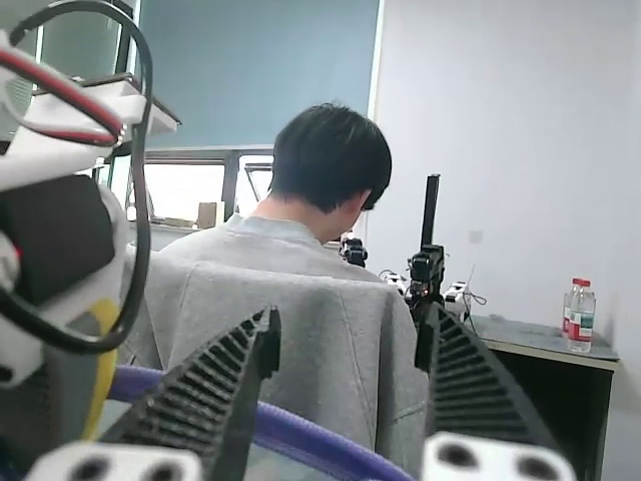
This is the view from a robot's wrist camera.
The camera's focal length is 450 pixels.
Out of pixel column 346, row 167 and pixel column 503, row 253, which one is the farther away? Pixel column 503, row 253
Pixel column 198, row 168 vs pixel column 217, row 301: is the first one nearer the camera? No
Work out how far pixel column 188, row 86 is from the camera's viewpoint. 2.13 metres
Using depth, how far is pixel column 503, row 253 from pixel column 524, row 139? 0.36 metres
